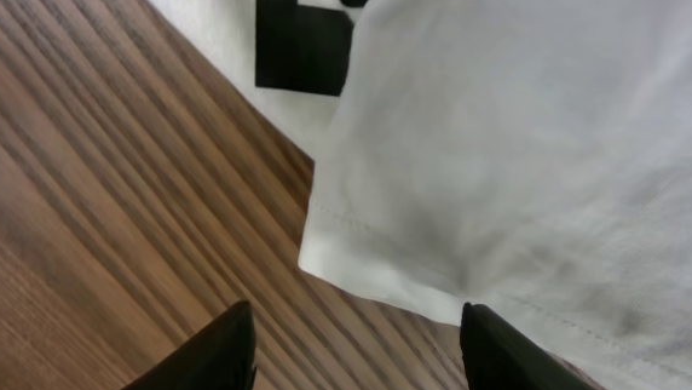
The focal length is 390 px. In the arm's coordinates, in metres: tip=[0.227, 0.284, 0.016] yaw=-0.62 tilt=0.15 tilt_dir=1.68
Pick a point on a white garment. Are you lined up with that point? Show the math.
White garment: at (535, 182)
Where the gripper would land: (374, 265)
Offset right in the image ~ 0.043 m
Offset up in the image ~ 0.029 m
Image right, in the arm's axes = (cos(yaw), sin(yaw)) = (cos(-0.62), sin(-0.62)) = (0.814, -0.581)
Image up, in the arm's axes = (-sin(yaw), cos(yaw)) = (0.581, 0.814)
Move = offset right * image right + offset up * image up = 0.043 * (0.814, -0.581) + 0.029 * (0.581, 0.814) = (0.052, -0.001) m
Goal = tip + move = (0.227, 0.284) + (0.052, -0.001) = (0.279, 0.283) m
Distance to move = sqrt(0.052**2 + (-0.001)**2) = 0.052 m
Lined up (within 0.02 m)? 0.052 >= 0.02, so no
